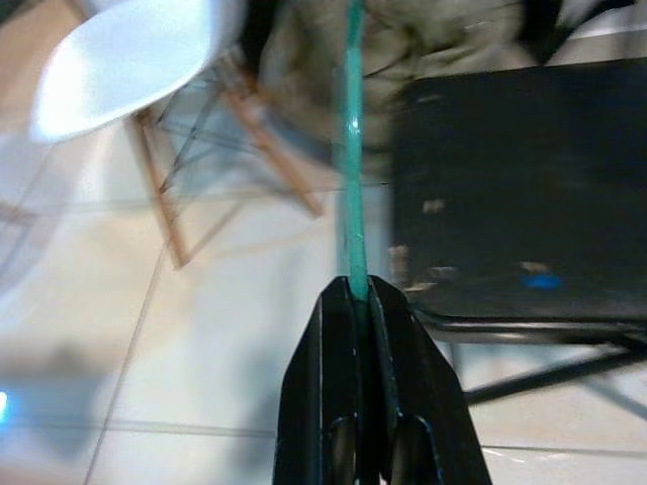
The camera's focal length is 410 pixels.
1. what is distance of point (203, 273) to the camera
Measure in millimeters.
roughly 942 millimeters
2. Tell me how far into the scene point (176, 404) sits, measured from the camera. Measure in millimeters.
roughly 799 millimeters
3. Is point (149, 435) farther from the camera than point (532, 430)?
yes
